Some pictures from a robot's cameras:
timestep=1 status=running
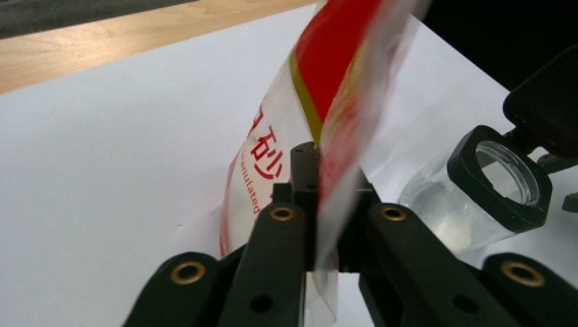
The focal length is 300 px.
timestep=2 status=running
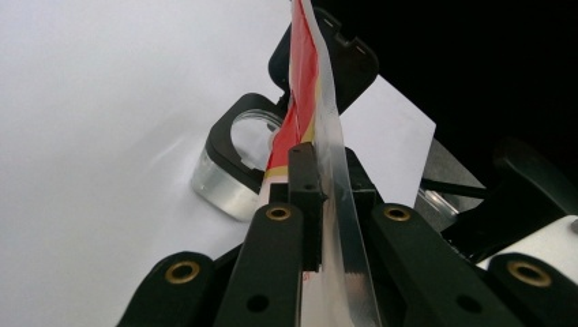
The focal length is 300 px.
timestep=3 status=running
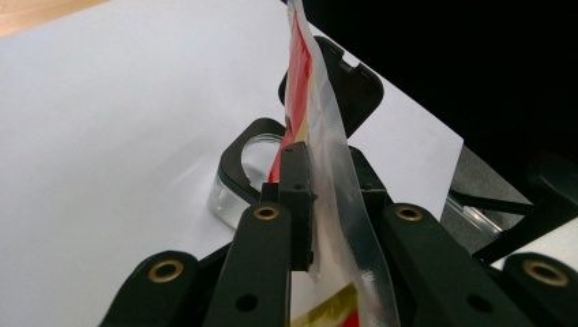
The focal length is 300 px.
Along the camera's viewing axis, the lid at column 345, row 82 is 215 millimetres out.
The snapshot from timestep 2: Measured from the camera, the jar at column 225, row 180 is 226 millimetres away.
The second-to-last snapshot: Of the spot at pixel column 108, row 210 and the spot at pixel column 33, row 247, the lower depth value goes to the spot at pixel column 33, row 247.
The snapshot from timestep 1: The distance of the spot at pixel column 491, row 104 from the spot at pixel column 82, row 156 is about 502 millimetres.
